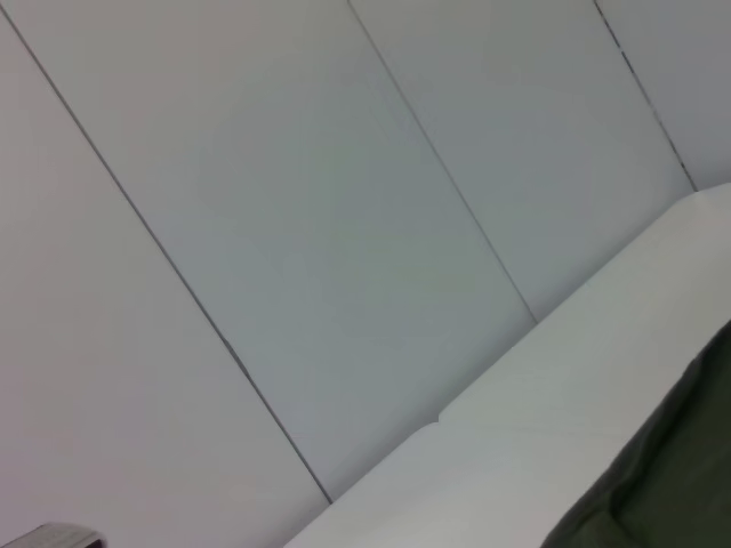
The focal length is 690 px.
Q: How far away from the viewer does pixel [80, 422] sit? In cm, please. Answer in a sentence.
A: From the lens, pixel [80, 422] is about 74.7 centimeters away.
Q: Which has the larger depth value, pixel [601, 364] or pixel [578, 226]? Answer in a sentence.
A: Of pixel [601, 364] and pixel [578, 226], the more distant from the viewpoint is pixel [578, 226].
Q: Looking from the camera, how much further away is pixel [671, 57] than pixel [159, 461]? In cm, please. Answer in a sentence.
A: The depth gap between pixel [159, 461] and the farther pixel [671, 57] is 26.7 centimeters.
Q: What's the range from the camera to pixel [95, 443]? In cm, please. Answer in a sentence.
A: In this image, the depth of pixel [95, 443] is roughly 75.1 centimeters.
